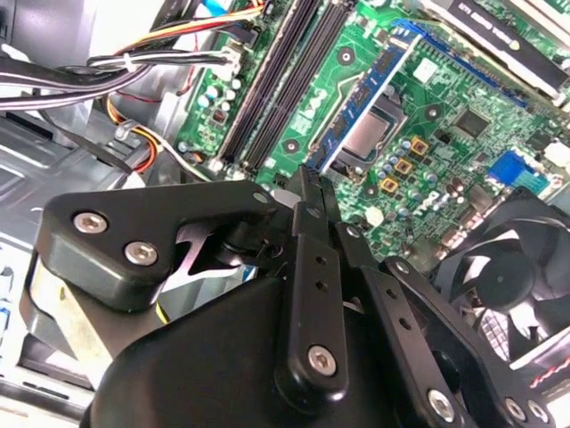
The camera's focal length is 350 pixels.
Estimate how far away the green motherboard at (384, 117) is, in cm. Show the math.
Real size ~ 25.4 cm
Opposite edges: (219, 35), (544, 198)
Size in the image = sqrt((544 - 219)**2 + (198 - 35)**2) = 364 px
Depth = focal length * real size / size in the image = 350 * 25.4 / 364 = 24.4 cm
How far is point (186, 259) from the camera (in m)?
0.098
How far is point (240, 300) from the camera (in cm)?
7.7
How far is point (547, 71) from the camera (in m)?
0.172
